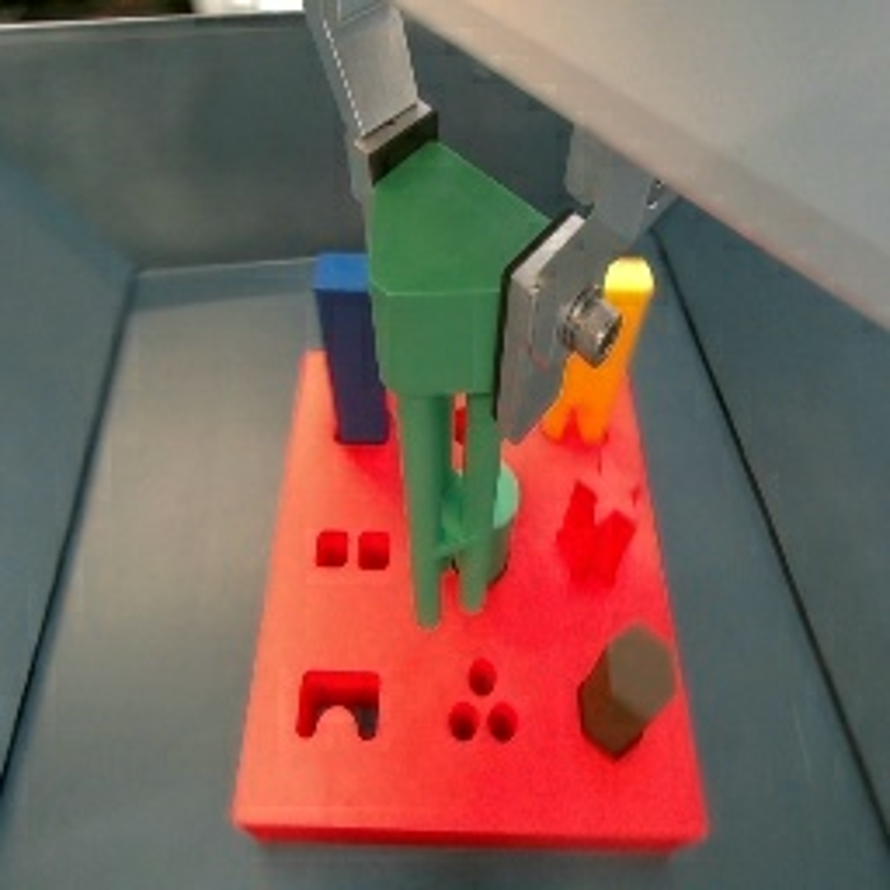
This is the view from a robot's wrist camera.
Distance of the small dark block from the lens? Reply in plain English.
The image puts the small dark block at a depth of 9 inches.
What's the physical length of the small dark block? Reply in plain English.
The physical length of the small dark block comes to roughly 2 inches.
